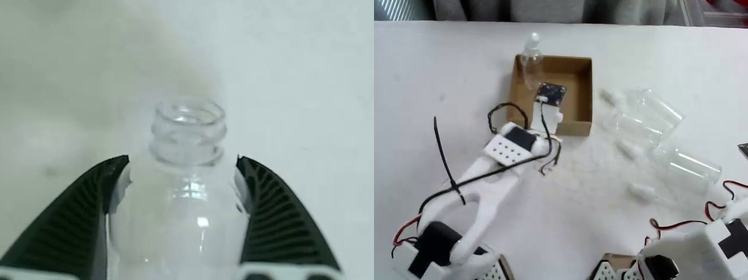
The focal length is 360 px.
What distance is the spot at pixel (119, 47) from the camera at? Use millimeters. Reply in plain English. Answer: Close to 121 mm.
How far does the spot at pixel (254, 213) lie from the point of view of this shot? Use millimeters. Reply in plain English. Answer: Approximately 102 mm.
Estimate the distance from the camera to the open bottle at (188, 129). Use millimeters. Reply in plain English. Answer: Estimated at 134 mm.
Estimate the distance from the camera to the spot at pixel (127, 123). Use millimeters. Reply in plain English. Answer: Estimated at 134 mm.
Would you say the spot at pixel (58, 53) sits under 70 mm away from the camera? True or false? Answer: False.
